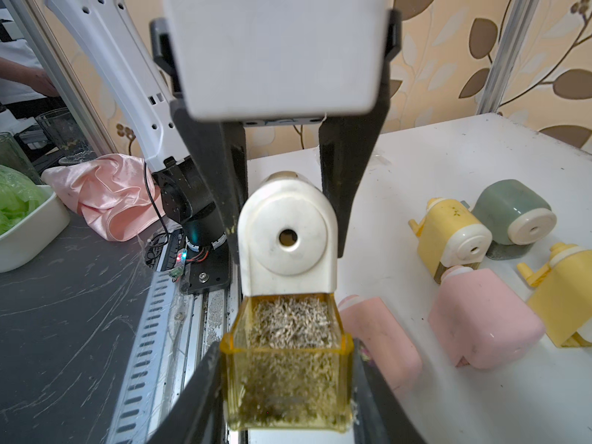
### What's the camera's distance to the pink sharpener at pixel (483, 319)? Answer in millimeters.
Roughly 220 millimeters.

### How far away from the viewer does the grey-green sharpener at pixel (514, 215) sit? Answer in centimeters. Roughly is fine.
Roughly 31 centimeters.

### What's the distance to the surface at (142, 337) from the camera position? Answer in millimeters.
Roughly 306 millimeters.

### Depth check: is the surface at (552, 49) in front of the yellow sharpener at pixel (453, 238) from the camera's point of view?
No.

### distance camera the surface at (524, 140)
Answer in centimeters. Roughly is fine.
Roughly 56 centimeters.

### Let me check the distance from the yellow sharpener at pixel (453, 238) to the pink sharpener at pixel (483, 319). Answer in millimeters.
Roughly 92 millimeters.

